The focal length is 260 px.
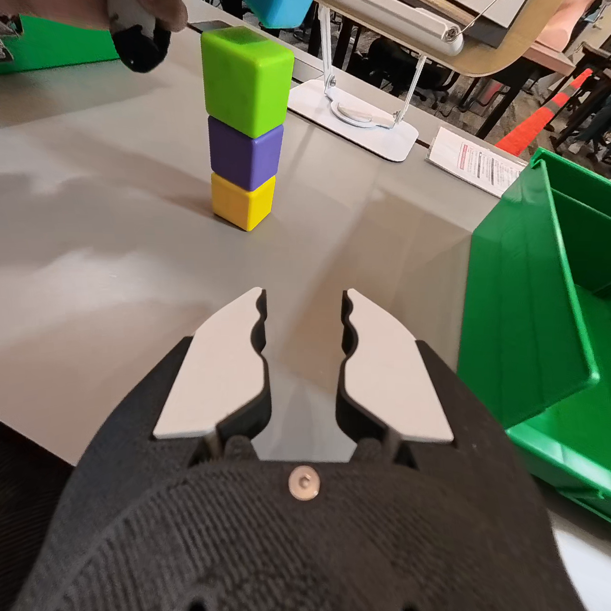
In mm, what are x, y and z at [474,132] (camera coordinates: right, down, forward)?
(1822, -1870, 2772)

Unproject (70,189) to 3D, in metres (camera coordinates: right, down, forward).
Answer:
(-0.203, -0.100, 0.221)

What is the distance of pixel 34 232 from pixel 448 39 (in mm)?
424

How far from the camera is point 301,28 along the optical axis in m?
2.884

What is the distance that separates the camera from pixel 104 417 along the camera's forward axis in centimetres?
14.4

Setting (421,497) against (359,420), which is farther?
(359,420)

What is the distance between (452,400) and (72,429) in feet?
0.605

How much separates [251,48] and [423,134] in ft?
1.502

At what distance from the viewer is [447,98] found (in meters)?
3.139

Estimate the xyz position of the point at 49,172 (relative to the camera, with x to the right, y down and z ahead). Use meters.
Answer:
(-0.225, -0.117, 0.225)

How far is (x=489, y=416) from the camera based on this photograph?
0.068 meters

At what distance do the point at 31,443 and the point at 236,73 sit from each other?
0.768ft

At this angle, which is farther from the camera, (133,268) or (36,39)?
(36,39)

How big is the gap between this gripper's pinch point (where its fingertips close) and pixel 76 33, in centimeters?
44.1

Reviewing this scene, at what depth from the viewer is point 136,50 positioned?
0.179 metres

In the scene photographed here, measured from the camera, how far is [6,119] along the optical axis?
24.5cm

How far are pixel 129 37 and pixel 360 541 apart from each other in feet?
0.947

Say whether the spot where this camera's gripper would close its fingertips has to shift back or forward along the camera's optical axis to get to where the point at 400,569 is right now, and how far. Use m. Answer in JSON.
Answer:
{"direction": "back", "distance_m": 0.105}

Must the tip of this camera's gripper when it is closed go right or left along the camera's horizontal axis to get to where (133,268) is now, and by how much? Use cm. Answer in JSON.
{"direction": "left", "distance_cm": 13.1}

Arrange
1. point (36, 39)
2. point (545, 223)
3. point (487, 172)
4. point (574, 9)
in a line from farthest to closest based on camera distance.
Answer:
point (574, 9) → point (487, 172) → point (36, 39) → point (545, 223)

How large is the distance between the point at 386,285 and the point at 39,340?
0.864 ft

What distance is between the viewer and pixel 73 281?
0.591ft

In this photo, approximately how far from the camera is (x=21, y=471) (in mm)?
139

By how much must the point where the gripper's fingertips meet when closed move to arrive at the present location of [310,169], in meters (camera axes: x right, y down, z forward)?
(0.007, -0.167, 0.183)

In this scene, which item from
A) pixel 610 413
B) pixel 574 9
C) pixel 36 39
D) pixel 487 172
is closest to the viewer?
pixel 610 413

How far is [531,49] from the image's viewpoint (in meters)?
1.096

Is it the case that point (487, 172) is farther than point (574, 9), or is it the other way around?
point (574, 9)
